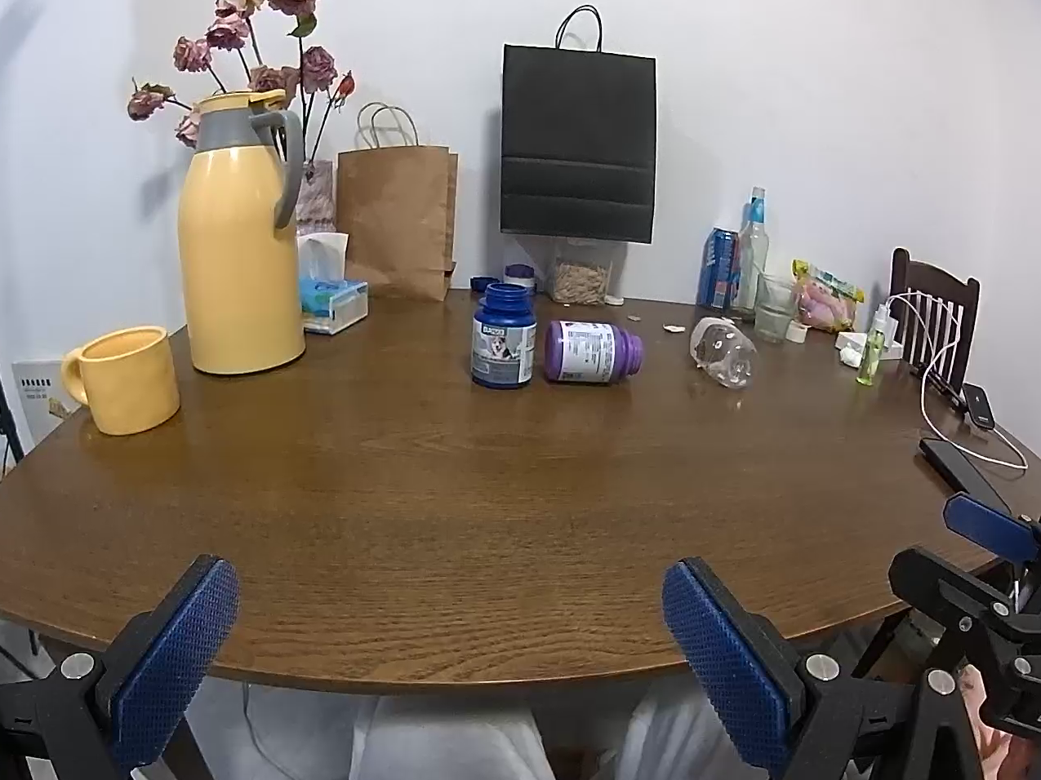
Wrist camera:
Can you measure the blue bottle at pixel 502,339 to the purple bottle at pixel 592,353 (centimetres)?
9.3cm
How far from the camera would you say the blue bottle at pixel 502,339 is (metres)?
0.476m
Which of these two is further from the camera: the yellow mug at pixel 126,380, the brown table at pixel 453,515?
the yellow mug
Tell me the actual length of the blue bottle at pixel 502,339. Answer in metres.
0.106m
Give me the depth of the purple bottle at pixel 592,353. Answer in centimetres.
48.7cm
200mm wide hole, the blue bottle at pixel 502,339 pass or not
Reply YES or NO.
YES
